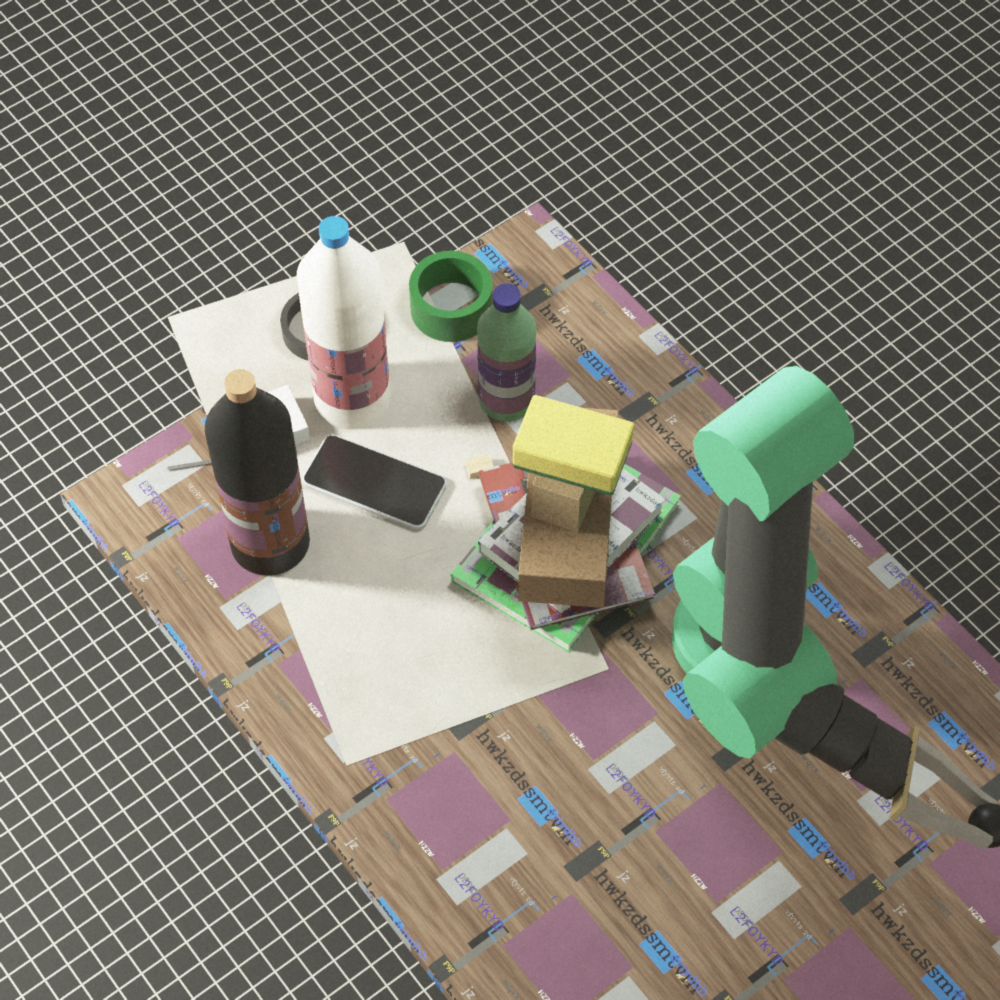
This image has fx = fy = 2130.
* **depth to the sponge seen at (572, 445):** 7 feet
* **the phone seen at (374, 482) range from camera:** 8 feet
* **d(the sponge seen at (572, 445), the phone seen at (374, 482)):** 1 foot
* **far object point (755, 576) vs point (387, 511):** point (387, 511)
